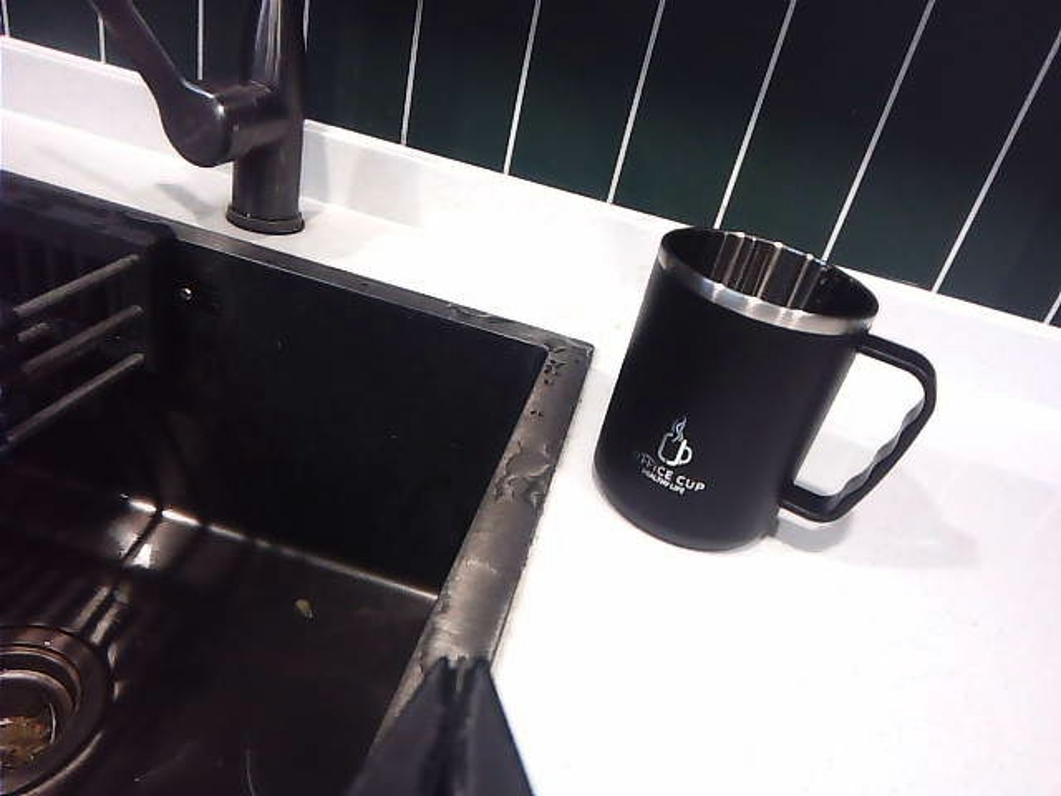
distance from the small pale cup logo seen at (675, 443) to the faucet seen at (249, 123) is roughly 31.1 cm
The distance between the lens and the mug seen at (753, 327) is 25.7 cm.
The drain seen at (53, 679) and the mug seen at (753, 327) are 41.0 cm apart.
